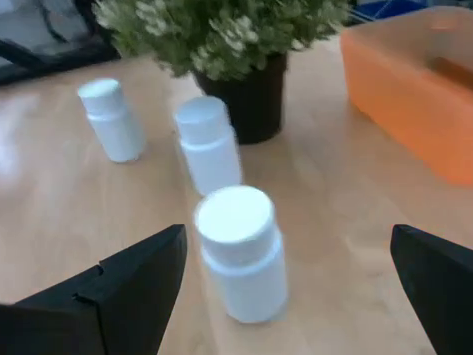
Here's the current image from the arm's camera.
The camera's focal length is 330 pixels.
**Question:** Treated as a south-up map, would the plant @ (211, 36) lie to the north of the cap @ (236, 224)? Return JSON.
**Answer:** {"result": "no"}

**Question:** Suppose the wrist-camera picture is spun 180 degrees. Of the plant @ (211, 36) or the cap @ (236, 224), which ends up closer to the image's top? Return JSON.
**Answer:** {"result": "the cap"}

